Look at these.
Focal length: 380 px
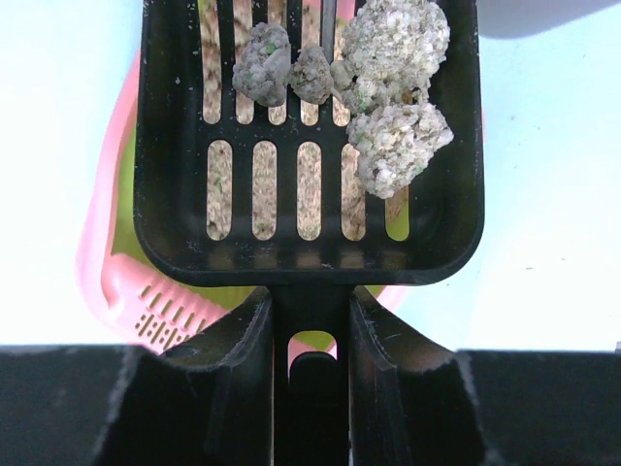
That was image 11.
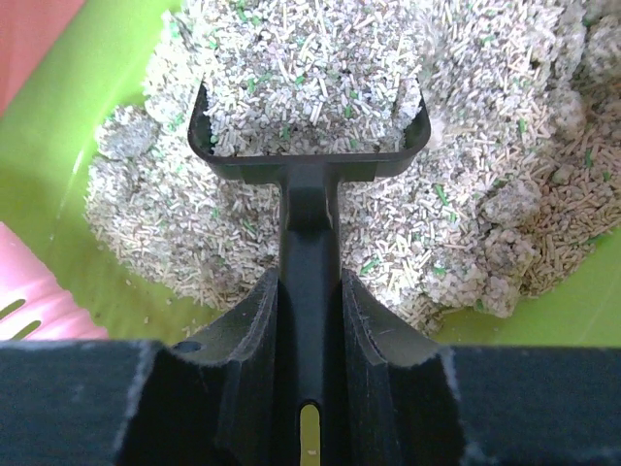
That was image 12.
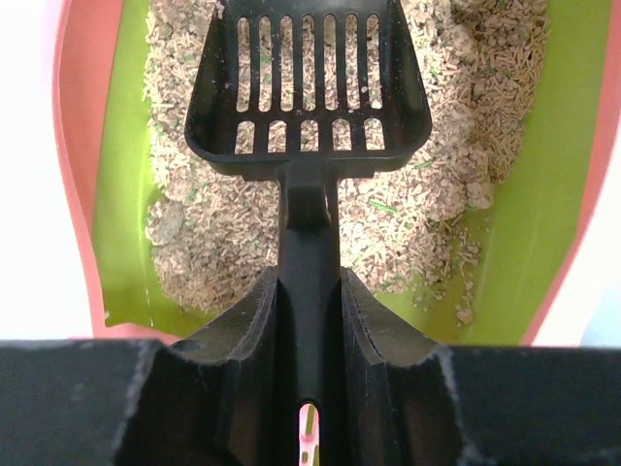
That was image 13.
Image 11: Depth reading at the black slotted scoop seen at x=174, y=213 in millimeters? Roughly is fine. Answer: ~122 mm
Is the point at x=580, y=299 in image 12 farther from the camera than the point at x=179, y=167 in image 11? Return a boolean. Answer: True
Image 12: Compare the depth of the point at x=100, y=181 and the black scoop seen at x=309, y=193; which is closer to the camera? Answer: The black scoop seen at x=309, y=193
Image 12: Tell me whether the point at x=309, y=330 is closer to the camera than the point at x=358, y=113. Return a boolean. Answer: True
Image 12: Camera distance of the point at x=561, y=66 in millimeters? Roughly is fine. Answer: ~179 mm
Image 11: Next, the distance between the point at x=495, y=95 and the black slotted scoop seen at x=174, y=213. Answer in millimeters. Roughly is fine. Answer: ~364 mm
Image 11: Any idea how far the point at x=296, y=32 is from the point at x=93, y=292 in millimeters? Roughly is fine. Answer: ~309 mm
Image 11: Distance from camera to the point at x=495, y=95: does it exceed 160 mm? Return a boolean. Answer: True
